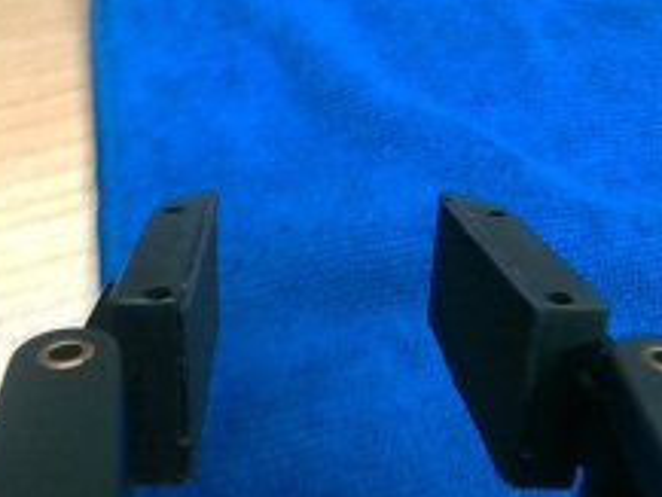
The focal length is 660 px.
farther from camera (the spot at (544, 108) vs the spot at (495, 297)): The spot at (544, 108).
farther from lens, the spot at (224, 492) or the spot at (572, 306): The spot at (224, 492).
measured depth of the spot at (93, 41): 179 mm.
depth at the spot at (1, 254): 145 mm.
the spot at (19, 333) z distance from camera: 138 mm.
